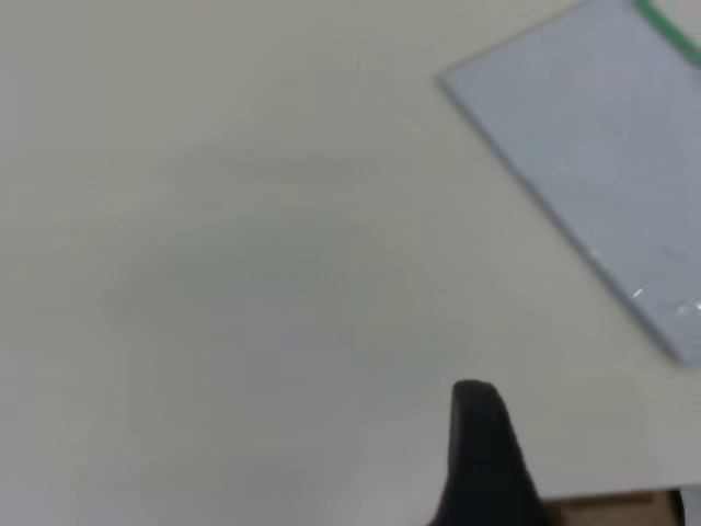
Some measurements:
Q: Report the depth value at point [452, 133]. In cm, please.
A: 57.3 cm
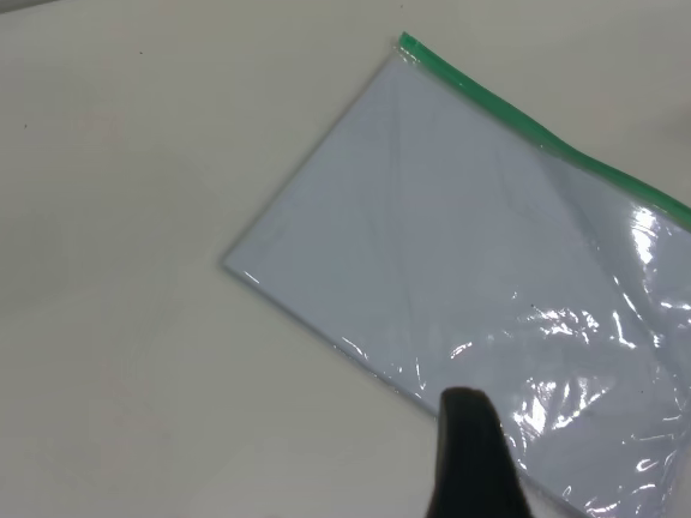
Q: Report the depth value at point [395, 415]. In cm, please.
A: 44.5 cm
